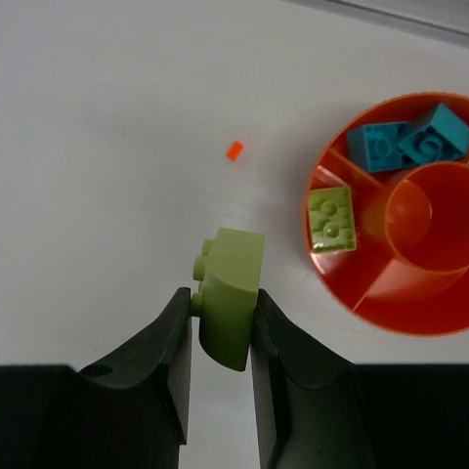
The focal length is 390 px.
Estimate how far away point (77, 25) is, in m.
0.341
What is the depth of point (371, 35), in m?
0.313
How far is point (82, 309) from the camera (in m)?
0.362
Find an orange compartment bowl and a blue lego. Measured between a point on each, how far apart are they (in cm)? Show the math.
Orange compartment bowl: pixel (429, 253), depth ≈ 26.3 cm
Blue lego: pixel (438, 136), depth ≈ 23.9 cm
Offset across the image ≈ 7.5 cm
Depth offset = 26.3 - 23.9 = 2.4 cm
Distance = √(offset across the image² + depth offset²) = √(7.5² + 2.4²) = 7.9 cm
